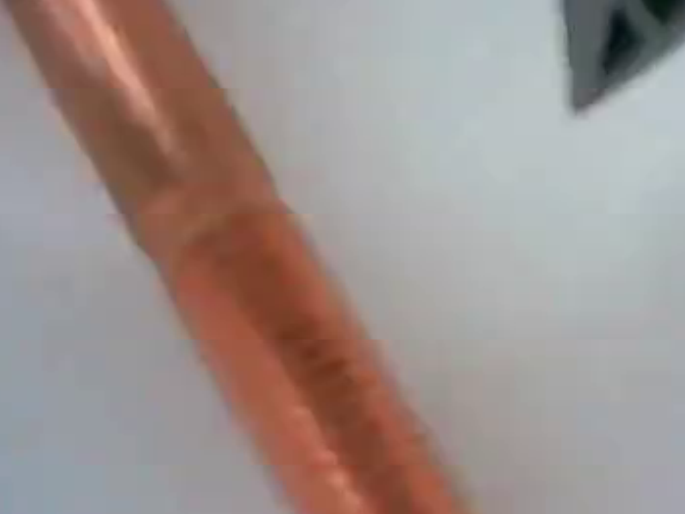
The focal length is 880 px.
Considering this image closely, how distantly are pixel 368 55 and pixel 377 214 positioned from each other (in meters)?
0.027

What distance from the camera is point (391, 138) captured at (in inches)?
5.81

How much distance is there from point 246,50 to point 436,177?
1.50 inches

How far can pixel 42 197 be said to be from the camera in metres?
0.146

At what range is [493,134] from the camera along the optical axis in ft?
0.492

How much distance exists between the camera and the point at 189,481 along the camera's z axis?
0.168 metres

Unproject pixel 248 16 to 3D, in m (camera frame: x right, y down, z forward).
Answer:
(-0.015, -0.038, 0.139)

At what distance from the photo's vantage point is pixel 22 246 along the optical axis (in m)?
0.149

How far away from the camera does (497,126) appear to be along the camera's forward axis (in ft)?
0.490

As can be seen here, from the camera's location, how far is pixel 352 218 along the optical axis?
6.03 inches

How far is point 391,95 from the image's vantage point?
0.475 feet

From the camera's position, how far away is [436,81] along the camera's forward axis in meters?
0.145

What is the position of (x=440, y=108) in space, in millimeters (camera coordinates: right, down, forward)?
(16, -24, 147)

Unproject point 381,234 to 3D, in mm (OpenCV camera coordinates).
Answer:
(7, -4, 155)
